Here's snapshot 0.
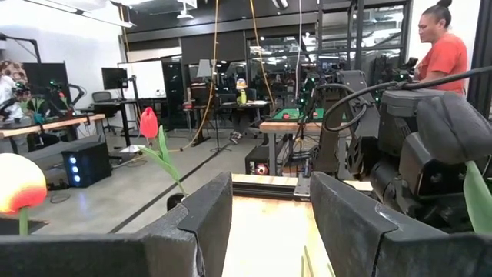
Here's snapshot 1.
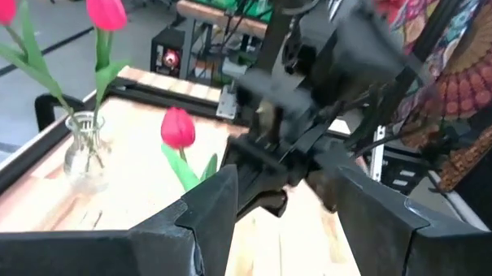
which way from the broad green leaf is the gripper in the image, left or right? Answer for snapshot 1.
right
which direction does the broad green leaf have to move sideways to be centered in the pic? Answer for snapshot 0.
left
